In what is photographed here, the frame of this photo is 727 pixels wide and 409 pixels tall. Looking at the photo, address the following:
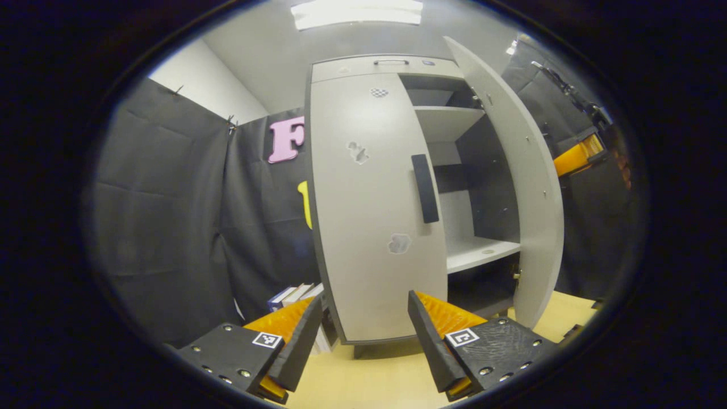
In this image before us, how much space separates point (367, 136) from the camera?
37.5 cm

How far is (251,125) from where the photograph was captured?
0.94 metres

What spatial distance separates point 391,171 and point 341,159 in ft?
0.36

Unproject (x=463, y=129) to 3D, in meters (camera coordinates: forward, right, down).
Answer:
(0.525, 0.368, -0.317)

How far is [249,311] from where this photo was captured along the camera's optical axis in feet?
2.55

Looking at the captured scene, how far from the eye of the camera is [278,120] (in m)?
0.98

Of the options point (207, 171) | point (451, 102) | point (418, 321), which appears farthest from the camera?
point (207, 171)

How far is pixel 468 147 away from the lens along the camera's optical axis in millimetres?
562

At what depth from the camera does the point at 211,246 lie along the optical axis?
2.198 ft

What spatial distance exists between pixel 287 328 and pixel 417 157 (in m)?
0.34

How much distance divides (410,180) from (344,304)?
338 mm

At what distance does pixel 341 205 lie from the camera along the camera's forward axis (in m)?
0.37

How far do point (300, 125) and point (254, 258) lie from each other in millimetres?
924

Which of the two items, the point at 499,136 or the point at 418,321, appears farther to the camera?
the point at 499,136

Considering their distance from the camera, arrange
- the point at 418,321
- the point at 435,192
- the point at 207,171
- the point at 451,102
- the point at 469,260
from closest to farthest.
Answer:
the point at 418,321 < the point at 435,192 < the point at 469,260 < the point at 451,102 < the point at 207,171

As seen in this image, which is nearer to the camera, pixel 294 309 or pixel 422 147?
pixel 294 309

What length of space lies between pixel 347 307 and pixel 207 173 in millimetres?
998

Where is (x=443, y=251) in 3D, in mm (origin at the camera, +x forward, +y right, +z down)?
(336, 167, 104)

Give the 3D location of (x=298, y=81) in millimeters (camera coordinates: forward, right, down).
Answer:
(1646, -787, -1771)

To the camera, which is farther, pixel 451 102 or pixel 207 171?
pixel 207 171

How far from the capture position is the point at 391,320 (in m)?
0.34

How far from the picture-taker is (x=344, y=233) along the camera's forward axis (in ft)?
1.20

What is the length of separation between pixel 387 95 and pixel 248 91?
2.31 meters
